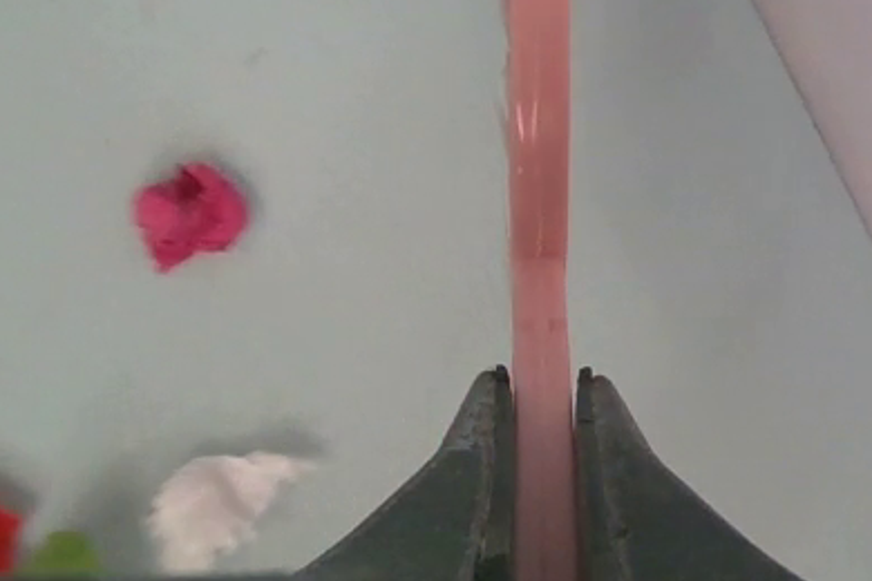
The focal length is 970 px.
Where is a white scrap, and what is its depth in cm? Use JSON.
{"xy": [218, 494], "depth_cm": 33.9}
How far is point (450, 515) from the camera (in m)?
0.091
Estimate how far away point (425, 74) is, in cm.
38.3
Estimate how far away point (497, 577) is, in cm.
7.9
